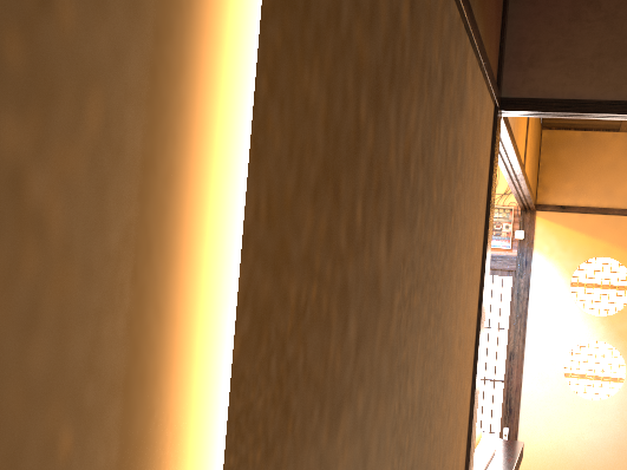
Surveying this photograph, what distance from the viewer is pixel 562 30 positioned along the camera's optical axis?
3852 mm

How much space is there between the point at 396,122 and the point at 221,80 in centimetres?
76

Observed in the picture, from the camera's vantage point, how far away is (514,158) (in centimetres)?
508

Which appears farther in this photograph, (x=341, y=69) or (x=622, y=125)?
(x=622, y=125)

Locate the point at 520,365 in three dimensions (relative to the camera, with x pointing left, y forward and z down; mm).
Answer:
(-1490, 7587, 944)

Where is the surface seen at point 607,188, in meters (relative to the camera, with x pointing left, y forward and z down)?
(-2.08, 7.54, -0.33)

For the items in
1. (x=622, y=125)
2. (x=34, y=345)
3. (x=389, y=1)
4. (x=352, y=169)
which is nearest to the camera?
(x=34, y=345)

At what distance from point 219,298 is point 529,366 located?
6.65 metres

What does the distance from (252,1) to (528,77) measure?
2769 millimetres

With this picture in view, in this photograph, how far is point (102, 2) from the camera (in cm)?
84

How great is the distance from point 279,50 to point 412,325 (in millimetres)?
1197

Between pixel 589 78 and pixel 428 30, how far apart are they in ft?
6.01

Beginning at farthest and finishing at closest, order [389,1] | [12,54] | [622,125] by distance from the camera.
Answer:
[622,125], [389,1], [12,54]

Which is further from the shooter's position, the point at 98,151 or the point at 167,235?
the point at 167,235

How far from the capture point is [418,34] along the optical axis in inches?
80.5

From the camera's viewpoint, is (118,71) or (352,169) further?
(352,169)

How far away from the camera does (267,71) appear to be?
1102 mm

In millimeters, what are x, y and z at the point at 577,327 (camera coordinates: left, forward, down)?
(-1883, 7521, 663)

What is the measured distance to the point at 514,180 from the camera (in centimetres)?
604

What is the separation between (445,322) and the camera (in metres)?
2.83

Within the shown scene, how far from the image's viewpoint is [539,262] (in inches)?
300

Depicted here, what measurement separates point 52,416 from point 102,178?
20 centimetres

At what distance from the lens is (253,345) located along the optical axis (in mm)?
1116
